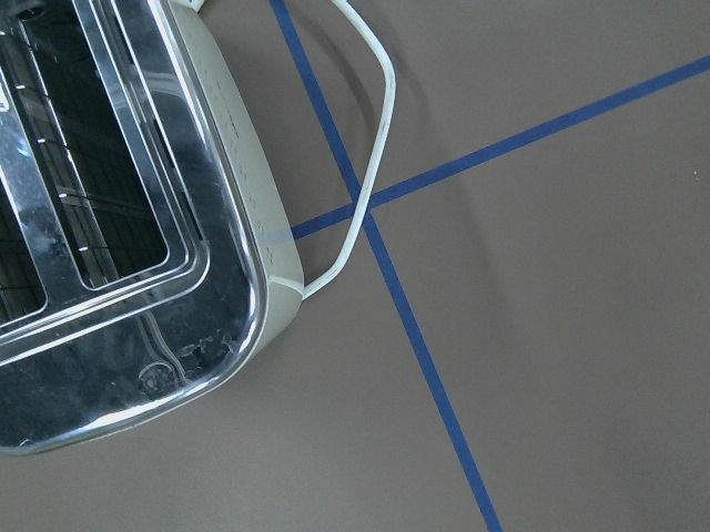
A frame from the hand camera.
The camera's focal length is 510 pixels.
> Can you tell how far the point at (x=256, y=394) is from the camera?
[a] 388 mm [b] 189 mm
a
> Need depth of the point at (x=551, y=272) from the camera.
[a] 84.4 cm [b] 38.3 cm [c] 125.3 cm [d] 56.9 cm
b
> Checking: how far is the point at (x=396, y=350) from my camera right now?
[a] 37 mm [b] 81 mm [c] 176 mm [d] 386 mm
d
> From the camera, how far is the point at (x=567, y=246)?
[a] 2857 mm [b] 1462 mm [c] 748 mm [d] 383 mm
d
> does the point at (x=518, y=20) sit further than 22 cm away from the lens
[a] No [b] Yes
b
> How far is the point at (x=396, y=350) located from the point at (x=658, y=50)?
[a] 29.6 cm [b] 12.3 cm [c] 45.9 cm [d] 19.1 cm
a
